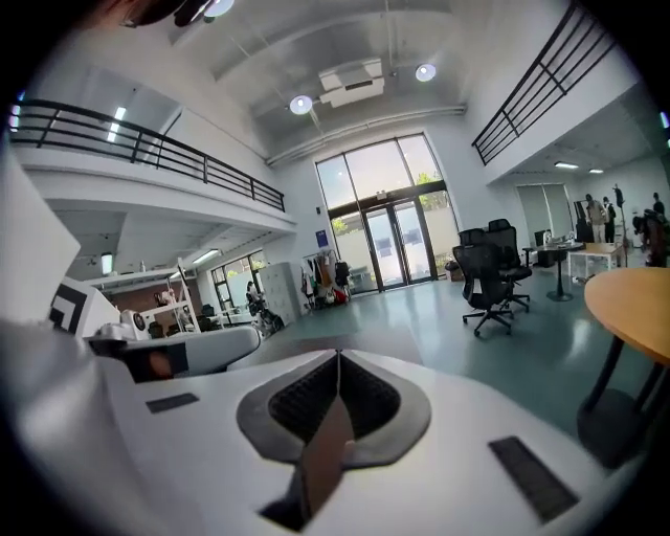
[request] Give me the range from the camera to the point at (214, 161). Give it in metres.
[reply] Around 2.093 m.
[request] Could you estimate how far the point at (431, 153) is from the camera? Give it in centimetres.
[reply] Roughly 353.0 cm.
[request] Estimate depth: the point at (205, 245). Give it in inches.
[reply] Close to 120.8 in.
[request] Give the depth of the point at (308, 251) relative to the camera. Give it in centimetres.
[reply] Looks like 440.5 cm.
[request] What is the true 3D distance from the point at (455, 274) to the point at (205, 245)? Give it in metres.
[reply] The distance is about 6.106 m.
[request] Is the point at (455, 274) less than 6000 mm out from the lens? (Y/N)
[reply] Y.
